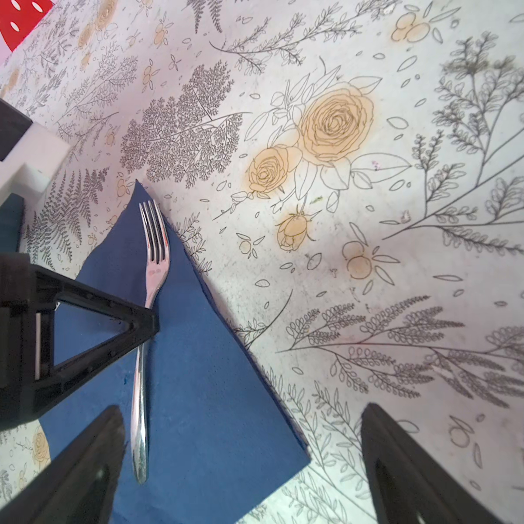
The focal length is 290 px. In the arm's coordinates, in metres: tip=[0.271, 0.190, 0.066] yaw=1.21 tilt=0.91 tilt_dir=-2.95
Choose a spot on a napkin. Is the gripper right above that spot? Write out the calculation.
Napkin: pixel (225, 444)
Spot straight below the gripper: (303, 397)
Error right in the picture ≈ -0.044 m
Error up in the picture ≈ -0.025 m
Picture right, in the arm's axes = (cos(yaw), sin(yaw)) = (cos(1.21), sin(1.21)) = (0.353, 0.936)
Picture up, in the arm's axes = (-sin(yaw), cos(yaw)) = (-0.936, 0.353)
Move = error right × picture right + error up × picture up = -0.044 × (0.353, 0.936) + (-0.025) × (-0.936, 0.353) = (0.008, -0.050) m
Goal = tip + move = (0.271, 0.190) + (0.008, -0.050) = (0.279, 0.140) m
Length of the move = √(0.008² + (-0.050)²) = 0.051 m
Lined up (within 0.02 m)? 0.051 ≥ 0.02, so no
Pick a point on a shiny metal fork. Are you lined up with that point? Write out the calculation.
Shiny metal fork: pixel (152, 219)
Spot straight below the gripper: (303, 397)
Error right in the picture ≈ -0.104 m
Error up in the picture ≈ 0.104 m
Picture right, in the arm's axes = (cos(yaw), sin(yaw)) = (cos(1.21), sin(1.21)) = (0.353, 0.936)
Picture up, in the arm's axes = (-sin(yaw), cos(yaw)) = (-0.936, 0.353)
Move = error right × picture right + error up × picture up = -0.104 × (0.353, 0.936) + 0.104 × (-0.936, 0.353) = (-0.134, -0.061) m
Goal = tip + move = (0.271, 0.190) + (-0.134, -0.061) = (0.137, 0.129) m
Length of the move = √((-0.134)² + (-0.061)²) = 0.147 m
Lined up (within 0.02 m)? 0.147 ≥ 0.02, so no
